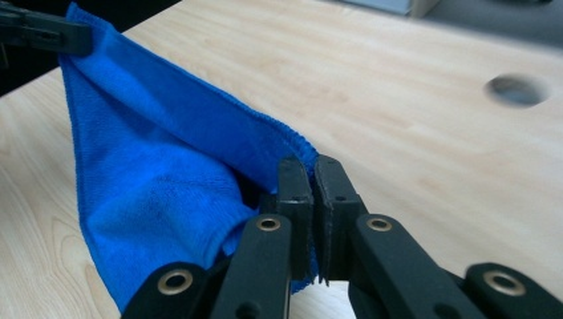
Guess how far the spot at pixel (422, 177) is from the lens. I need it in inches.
That's 9.7 inches.

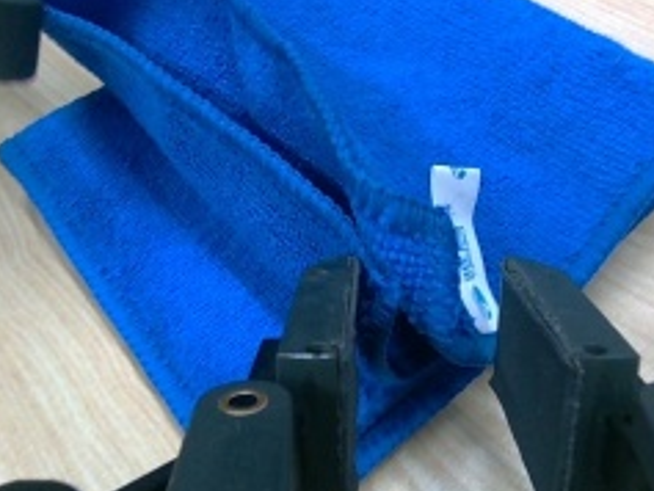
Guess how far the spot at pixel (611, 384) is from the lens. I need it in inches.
That's 2.7 inches.

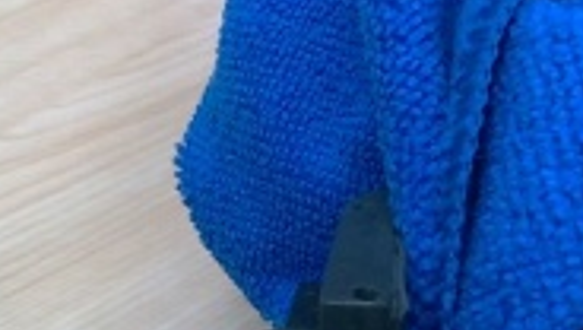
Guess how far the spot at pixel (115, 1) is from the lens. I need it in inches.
That's 9.2 inches.

